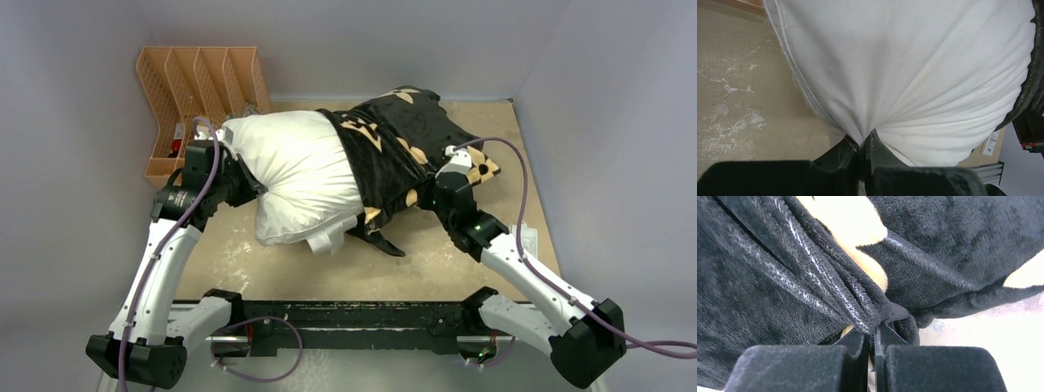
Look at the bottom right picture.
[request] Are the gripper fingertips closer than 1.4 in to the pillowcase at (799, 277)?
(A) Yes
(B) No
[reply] B
